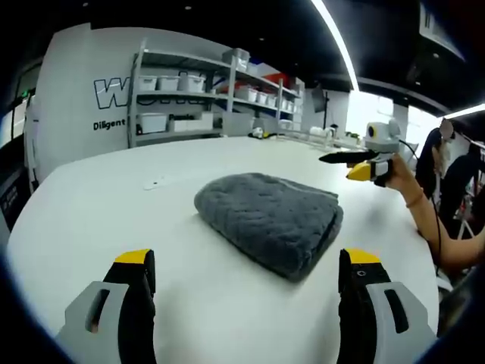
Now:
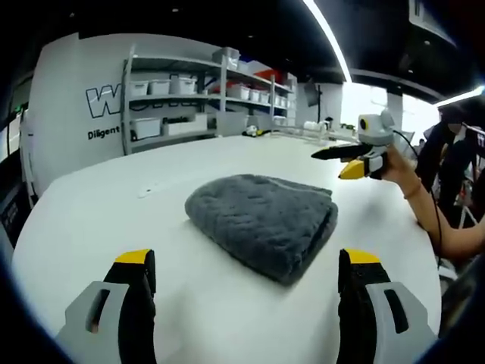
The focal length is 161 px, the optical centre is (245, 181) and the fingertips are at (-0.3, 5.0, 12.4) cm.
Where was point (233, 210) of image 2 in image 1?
[244, 206]
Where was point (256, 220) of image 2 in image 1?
[267, 216]
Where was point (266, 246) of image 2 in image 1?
[278, 241]
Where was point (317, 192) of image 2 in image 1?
[325, 194]
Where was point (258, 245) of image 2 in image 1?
[269, 240]
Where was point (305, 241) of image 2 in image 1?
[315, 239]
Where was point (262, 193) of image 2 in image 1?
[272, 192]
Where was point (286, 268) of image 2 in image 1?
[296, 263]
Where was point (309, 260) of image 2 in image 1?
[316, 258]
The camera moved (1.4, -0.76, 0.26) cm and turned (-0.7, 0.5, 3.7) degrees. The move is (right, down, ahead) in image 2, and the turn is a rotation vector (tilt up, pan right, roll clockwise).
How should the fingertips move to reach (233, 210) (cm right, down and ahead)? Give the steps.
In image 1: (244, 206)
Lens distortion: small
Without the rotation = (244, 206) rotated by (0.7, -0.5, -3.7) degrees = (244, 204)
Disparity in x = 244 - 233 = 11 px
Pixels from centre = 244 - 245 = -1 px
Depth = (focal length * move right - pixels from centre * move ahead) / disparity = (161 * 1.4 - (-1) * 0.26) / 11 = (225.4 - (-0.26)) / 11 = 225.66 / 11 = 20.5 cm
Right of the camera = (x - centre x) * depth / focal length = (233 - 245) * 20.5 / 161 = -1.5 cm
Down from the camera = (y - centre y) * depth / focal length = (210 - 181) * 20.5 / 161 = 3.7 cm
From the fingertips = (right, down, depth) - fingertips = (-1.5, 3.7, 20.5) - (-0.3, 5.0, 12.4) = (-1.2, -1.3, 8.1) cm
If I closed now, would that point be between the fingertips? no
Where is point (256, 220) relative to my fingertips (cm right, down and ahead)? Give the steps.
In image 1: (267, 216)
Lens distortion: small
Without the rotation = (267, 216) rotated by (0.7, -0.5, -3.7) degrees = (268, 212)
Disparity in x = 268 - 256 = 12 px
Pixels from centre = 268 - 245 = 23 px
Depth = (focal length * move right - pixels from centre * move ahead) / disparity = (161 * 1.4 - 23 * 0.26) / 12 = (225.4 - 5.98) / 12 = 219.42 / 12 = 18.3 cm
Right of the camera = (x - centre x) * depth / focal length = (256 - 245) * 18.3 / 161 = 1.3 cm
Down from the camera = (y - centre y) * depth / focal length = (220 - 181) * 18.3 / 161 = 4.4 cm
From the fingertips = (right, down, depth) - fingertips = (1.3, 4.4, 18.3) - (-0.3, 5.0, 12.4) = (1.6, -0.6, 5.9) cm
If I closed now, would that point be between the fingertips? no
